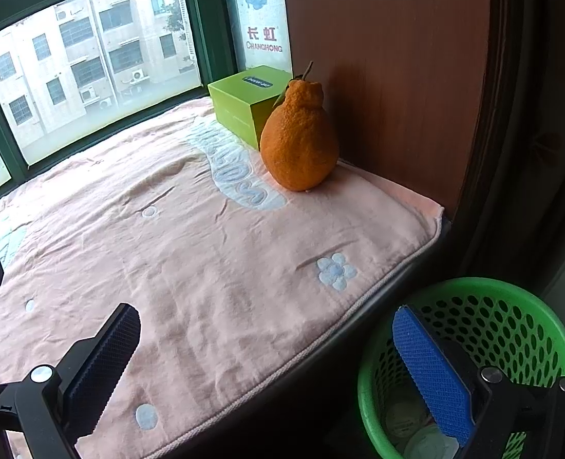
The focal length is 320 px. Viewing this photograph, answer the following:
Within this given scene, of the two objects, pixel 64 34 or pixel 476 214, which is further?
pixel 64 34

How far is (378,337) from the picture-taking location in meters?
0.329

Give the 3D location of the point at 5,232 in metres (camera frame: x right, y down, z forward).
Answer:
(-0.555, 0.013, 0.456)

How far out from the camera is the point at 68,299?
1.077ft

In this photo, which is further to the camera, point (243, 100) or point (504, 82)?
point (243, 100)

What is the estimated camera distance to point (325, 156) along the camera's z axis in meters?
0.392

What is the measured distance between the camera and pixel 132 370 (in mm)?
257

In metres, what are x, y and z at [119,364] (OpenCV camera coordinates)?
(-0.053, 0.045, 0.088)

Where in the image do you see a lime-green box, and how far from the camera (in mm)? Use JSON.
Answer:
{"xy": [243, 101], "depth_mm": 488}

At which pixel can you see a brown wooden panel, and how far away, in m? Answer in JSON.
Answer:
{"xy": [392, 40], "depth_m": 0.291}

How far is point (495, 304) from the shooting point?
0.344 metres

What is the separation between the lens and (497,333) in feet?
1.162

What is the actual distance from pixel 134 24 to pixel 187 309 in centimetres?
74.8

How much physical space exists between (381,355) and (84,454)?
326mm

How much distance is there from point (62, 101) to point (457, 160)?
0.850m

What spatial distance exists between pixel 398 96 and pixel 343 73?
3.42 inches

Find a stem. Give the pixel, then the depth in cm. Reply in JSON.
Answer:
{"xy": [308, 70], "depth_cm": 37.4}

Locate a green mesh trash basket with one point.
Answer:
(515,322)

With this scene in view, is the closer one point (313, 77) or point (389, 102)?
point (389, 102)

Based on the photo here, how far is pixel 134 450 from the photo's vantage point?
198mm

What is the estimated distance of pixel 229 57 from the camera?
2.626ft
